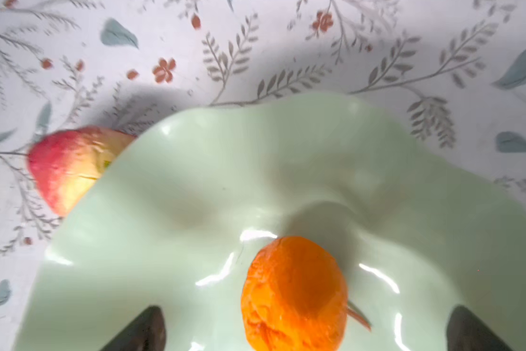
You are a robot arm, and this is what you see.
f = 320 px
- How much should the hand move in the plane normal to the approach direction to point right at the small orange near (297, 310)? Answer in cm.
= left: 0.3 / down: 2.4
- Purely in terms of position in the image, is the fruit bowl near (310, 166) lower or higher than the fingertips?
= Higher.
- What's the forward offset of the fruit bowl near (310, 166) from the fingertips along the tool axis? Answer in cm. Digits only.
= 6.7
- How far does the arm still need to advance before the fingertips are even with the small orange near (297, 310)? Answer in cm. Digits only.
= 2.3
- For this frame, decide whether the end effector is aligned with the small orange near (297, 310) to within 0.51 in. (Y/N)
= N.
